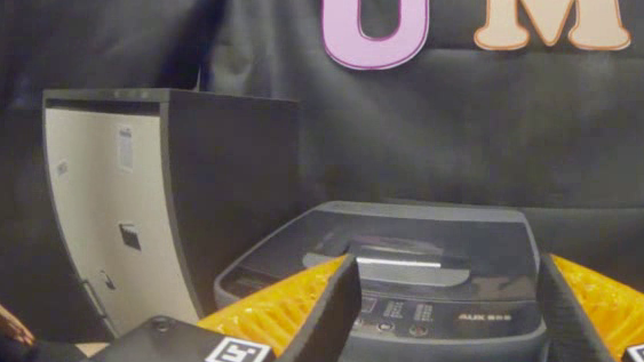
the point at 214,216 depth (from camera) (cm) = 45.8
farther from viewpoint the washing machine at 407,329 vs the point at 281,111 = point at 281,111
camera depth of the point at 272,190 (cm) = 58.6
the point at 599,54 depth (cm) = 52.2
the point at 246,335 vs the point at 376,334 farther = point at 376,334
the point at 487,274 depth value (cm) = 39.2
